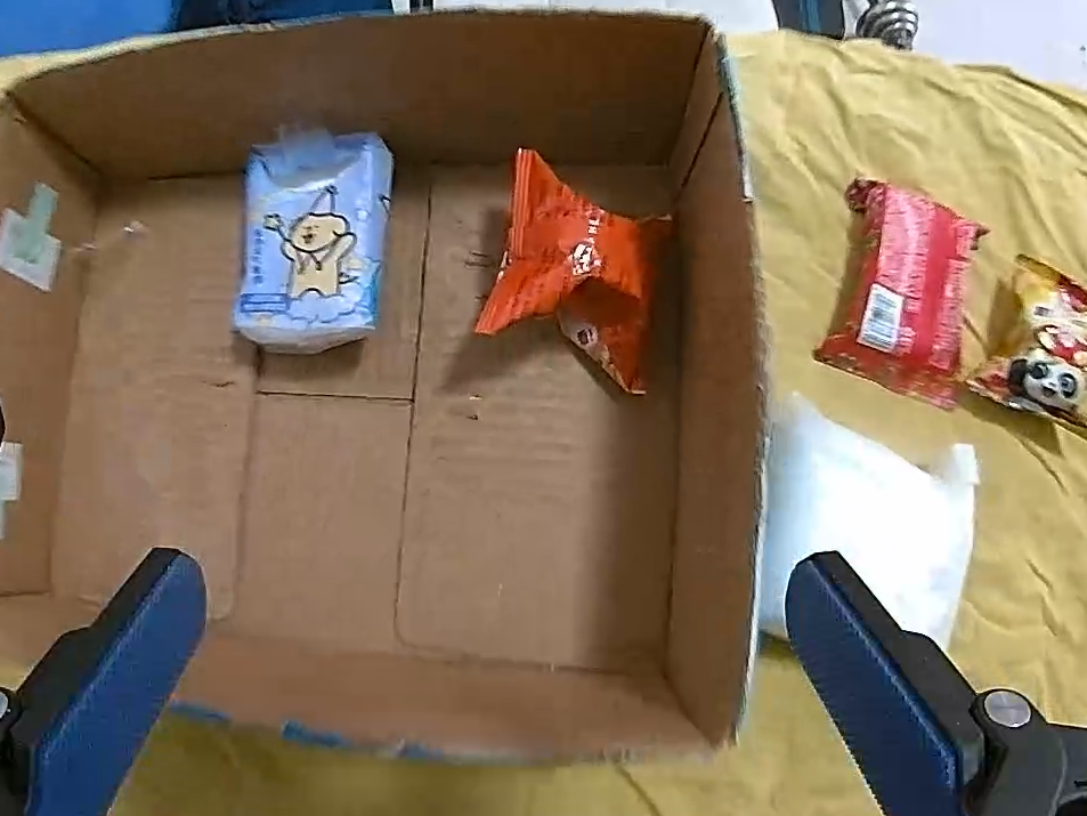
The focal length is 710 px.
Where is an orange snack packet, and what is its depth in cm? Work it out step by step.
Position in the image: (577, 263)
Edges: (504, 253), (653, 288)
Span in the image = √((653 − 504)² + (288 − 253)²) = 153 px
Real span ≈ 6.3 cm
Distance from the camera = focal length × real span ÷ span in the image = 710 × 6.3 ÷ 153 = 29.2 cm
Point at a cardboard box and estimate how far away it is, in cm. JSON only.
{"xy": [451, 546], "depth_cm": 30.4}
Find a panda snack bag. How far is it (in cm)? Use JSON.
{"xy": [1065, 329], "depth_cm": 27.3}
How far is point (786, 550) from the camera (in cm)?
25.9
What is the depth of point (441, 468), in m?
0.313
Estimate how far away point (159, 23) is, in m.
0.695
